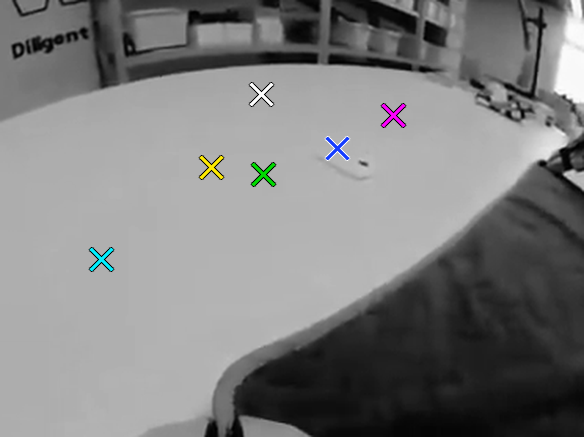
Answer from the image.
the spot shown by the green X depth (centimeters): 29.0
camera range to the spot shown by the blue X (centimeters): 36.4
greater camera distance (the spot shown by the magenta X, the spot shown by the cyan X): spot shown by the magenta X
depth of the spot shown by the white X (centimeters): 55.3
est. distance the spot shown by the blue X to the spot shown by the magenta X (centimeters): 24.2
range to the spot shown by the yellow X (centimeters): 29.6
